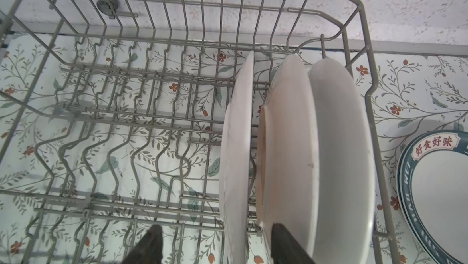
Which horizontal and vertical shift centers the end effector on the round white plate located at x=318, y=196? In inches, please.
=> Right 1.8 inches and up 0.8 inches.
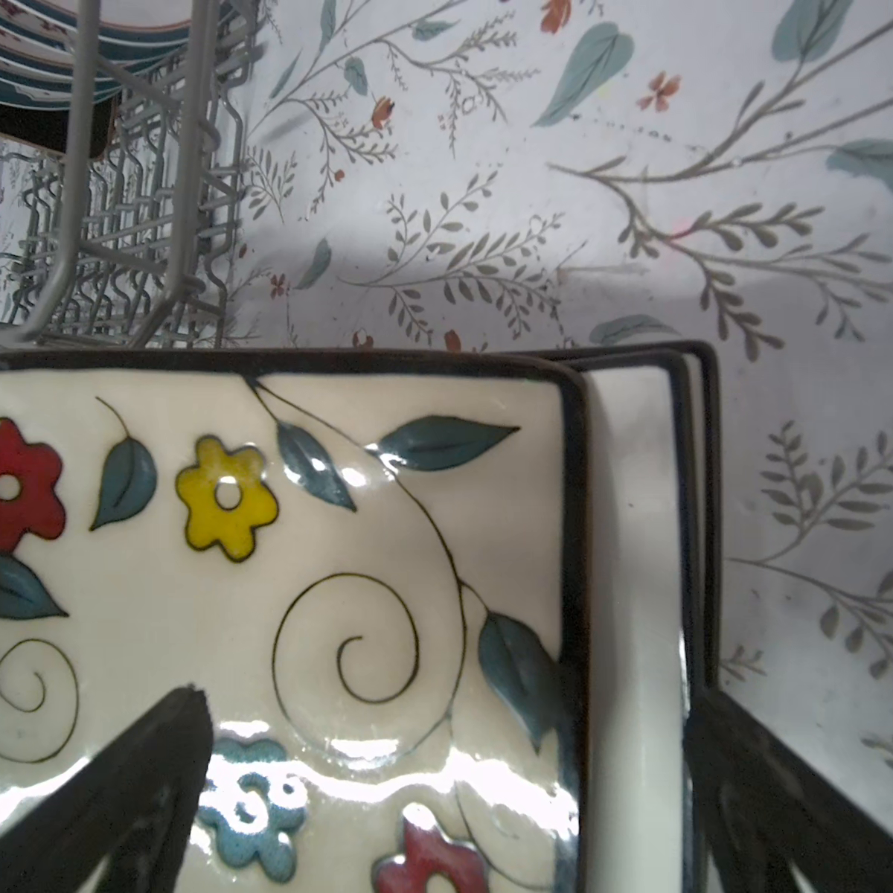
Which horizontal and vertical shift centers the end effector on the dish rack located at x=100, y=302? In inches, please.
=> Left 9.5 inches and up 0.3 inches.
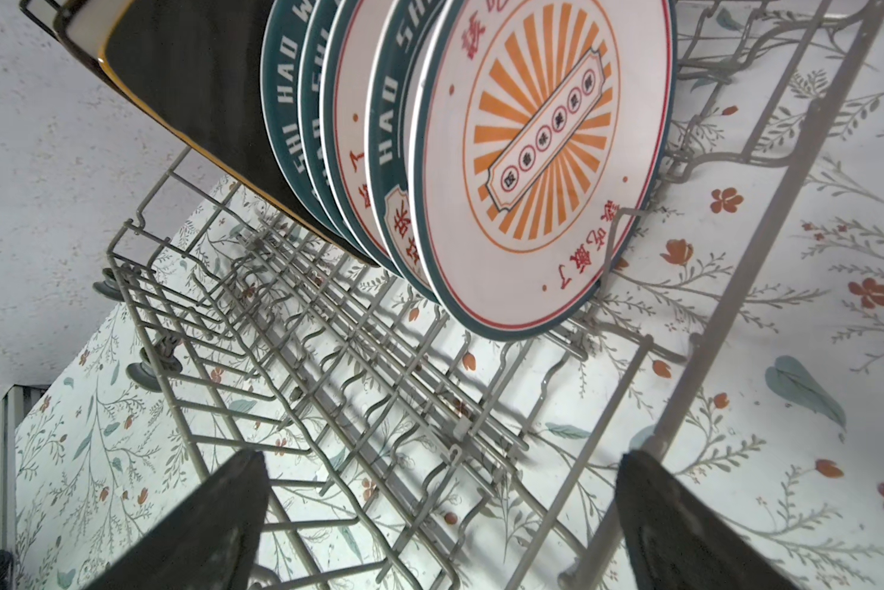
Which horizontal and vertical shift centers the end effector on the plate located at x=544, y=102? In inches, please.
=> Right 1.9 inches and up 2.4 inches.
